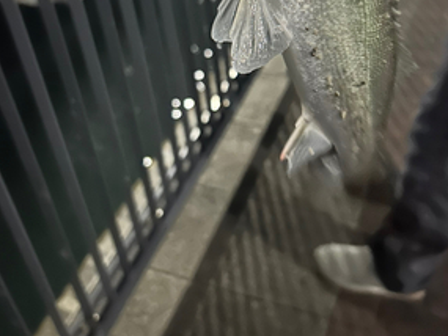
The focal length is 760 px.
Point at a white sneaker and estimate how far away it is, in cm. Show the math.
Position in the image: (356, 270)
Opposite edges: (315, 250), (420, 299)
Size in the image = √((420 - 315)² + (299 - 250)²) = 116 px
Physical size ≈ 24.0 cm
Distance from the camera = focal length × physical size / size in the image = 760 × 24.0 / 116 = 157.2 cm
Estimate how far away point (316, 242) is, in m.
1.674
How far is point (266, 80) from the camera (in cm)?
207.3
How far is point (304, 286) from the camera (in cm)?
158.8
